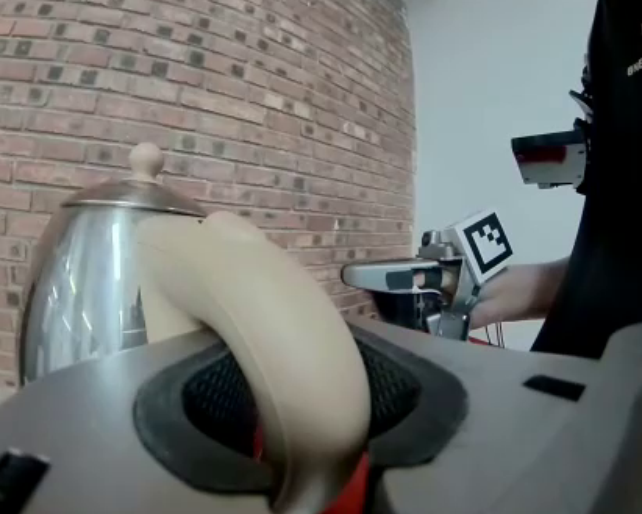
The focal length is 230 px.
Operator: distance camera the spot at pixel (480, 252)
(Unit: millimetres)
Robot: 235
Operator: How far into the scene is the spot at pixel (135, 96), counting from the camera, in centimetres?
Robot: 35.1
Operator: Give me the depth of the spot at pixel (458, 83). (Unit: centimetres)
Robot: 84.9
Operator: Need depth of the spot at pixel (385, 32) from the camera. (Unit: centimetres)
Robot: 81.5
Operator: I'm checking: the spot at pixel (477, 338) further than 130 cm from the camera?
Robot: nope
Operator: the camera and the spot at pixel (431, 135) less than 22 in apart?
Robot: nope
